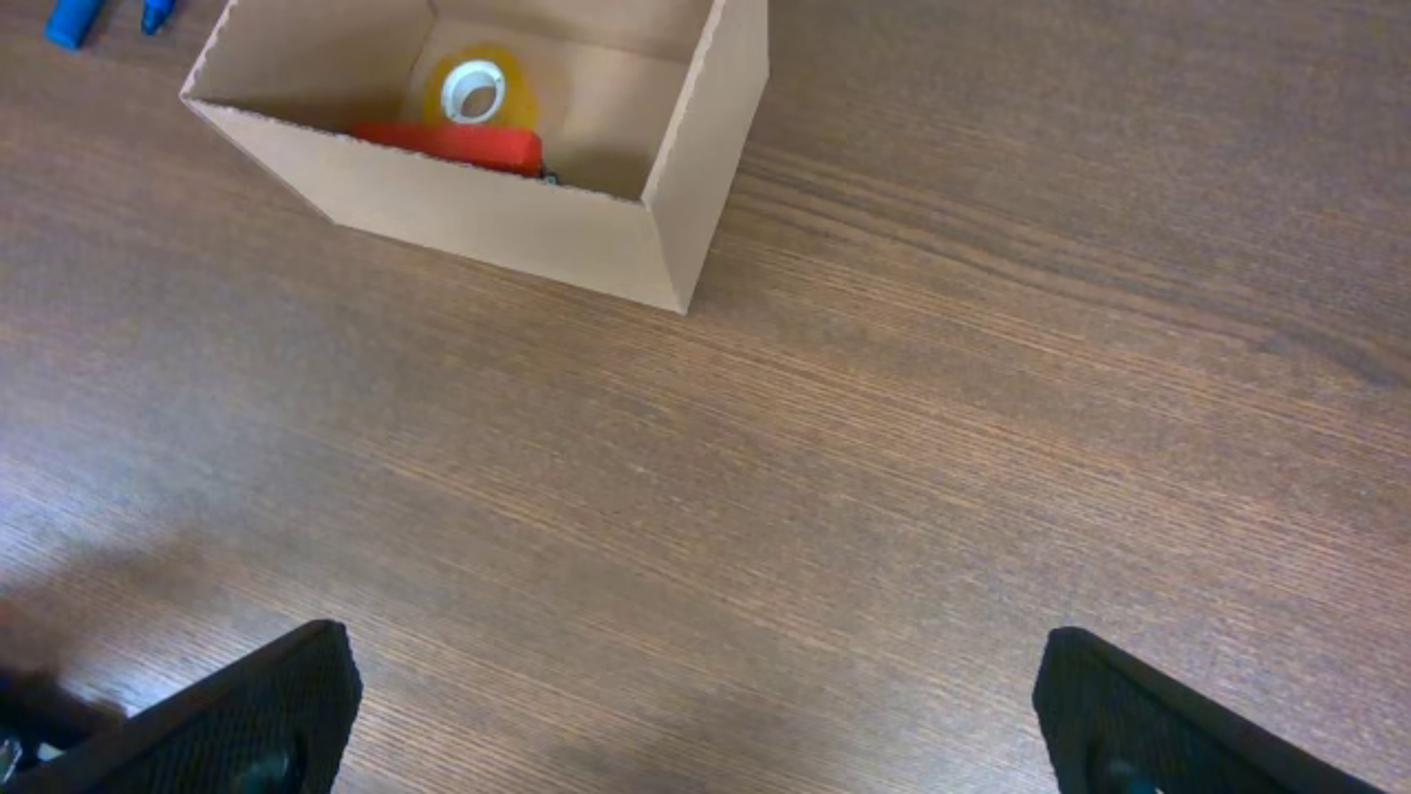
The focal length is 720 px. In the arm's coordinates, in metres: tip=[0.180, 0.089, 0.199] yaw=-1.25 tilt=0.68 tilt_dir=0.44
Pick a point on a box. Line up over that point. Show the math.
Box: at (644, 67)
Going straight down, the gripper lands at: (750, 603)
Gap right in the picture ≈ -0.052 m
Gap up in the picture ≈ 0.265 m
Picture right, in the arm's axes = (cos(yaw), sin(yaw)) = (cos(-1.25), sin(-1.25)) = (0.315, -0.949)
Picture up, in the arm's axes = (-sin(yaw), cos(yaw)) = (0.949, 0.315)
Move = gap right × picture right + gap up × picture up = -0.052 × (0.315, -0.949) + 0.265 × (0.949, 0.315) = (0.235, 0.133) m
Goal = tip + move = (0.180, 0.089) + (0.235, 0.133) = (0.415, 0.222) m
Length of the move = √(0.235² + 0.133²) = 0.270 m
Lined up to begin with (within 0.02 m)? 0.270 ≥ 0.02, so no
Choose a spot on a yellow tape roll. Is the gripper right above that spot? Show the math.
Yellow tape roll: at (521, 106)
Going straight down, the gripper lands at: (750, 603)
Gap right in the picture ≈ -0.114 m
Gap up in the picture ≈ 0.241 m
Picture right, in the arm's axes = (cos(yaw), sin(yaw)) = (cos(-1.25), sin(-1.25)) = (0.315, -0.949)
Picture up, in the arm's axes = (-sin(yaw), cos(yaw)) = (0.949, 0.315)
Move = gap right × picture right + gap up × picture up = -0.114 × (0.315, -0.949) + 0.241 × (0.949, 0.315) = (0.193, 0.184) m
Goal = tip + move = (0.180, 0.089) + (0.193, 0.184) = (0.373, 0.273) m
Length of the move = √(0.193² + 0.184²) = 0.267 m
Lined up (within 0.02 m)? 0.267 ≥ 0.02, so no
